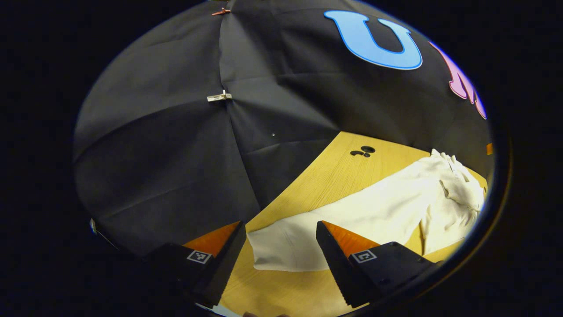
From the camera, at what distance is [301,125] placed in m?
0.59

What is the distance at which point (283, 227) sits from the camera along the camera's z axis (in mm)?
208

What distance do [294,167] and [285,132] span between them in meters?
0.19

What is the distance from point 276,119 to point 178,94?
0.41m

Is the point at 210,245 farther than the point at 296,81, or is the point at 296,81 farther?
the point at 296,81

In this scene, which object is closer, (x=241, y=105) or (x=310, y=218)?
(x=310, y=218)

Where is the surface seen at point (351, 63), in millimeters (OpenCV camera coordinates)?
(236, -374, 315)

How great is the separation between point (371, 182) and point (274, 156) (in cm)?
44.4

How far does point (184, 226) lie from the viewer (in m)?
0.42

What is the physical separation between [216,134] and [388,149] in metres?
0.66

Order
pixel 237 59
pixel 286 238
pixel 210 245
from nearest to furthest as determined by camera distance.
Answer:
pixel 210 245 → pixel 286 238 → pixel 237 59

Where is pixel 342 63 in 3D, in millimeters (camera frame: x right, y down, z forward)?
(210, -381, 337)

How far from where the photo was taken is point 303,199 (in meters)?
0.28

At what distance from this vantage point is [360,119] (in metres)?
0.48

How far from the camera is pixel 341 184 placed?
304 mm

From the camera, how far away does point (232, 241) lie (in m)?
0.10

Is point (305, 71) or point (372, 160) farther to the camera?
point (305, 71)

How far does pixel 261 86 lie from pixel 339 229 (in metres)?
0.59

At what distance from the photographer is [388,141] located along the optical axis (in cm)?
46.9

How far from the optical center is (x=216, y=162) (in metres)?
0.51

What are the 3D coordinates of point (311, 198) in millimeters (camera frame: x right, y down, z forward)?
(63, 88, 280)

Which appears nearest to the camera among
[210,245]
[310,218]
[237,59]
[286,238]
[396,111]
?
[210,245]

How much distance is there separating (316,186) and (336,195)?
5.4 centimetres
